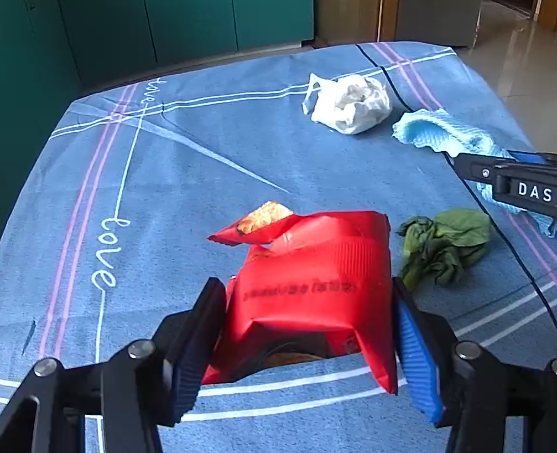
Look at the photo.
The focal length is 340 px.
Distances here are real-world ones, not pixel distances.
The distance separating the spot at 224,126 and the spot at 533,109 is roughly 162.6 cm.
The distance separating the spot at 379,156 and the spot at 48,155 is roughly 35.5 cm.
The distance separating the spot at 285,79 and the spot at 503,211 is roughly 28.4 cm.
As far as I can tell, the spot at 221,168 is 28.2 cm from the camera.
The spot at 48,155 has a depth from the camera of 32.1 cm.
